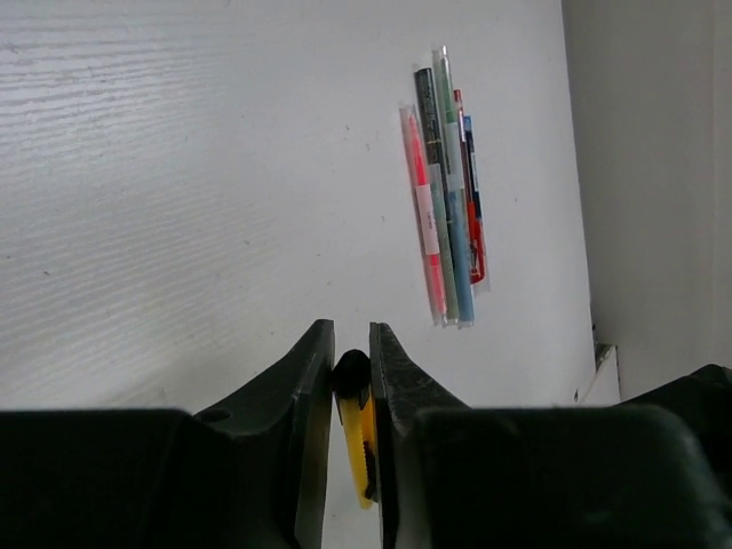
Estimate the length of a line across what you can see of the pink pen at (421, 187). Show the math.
True size ≈ 15.4 cm
Edge pixels: (408, 107), (443, 321)
Size in pixels = √((443 − 408)² + (321 − 107)²) = 217 px
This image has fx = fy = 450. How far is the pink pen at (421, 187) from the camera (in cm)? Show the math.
Depth = focal length × true size ÷ size in pixels = 450 × 15.4 ÷ 217 = 31.9 cm
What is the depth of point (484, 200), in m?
0.379
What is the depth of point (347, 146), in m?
0.258
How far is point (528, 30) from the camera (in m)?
0.434
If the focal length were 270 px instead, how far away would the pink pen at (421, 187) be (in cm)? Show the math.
Depth = focal length × true size ÷ size in pixels = 270 × 15.4 ÷ 217 = 19.2 cm
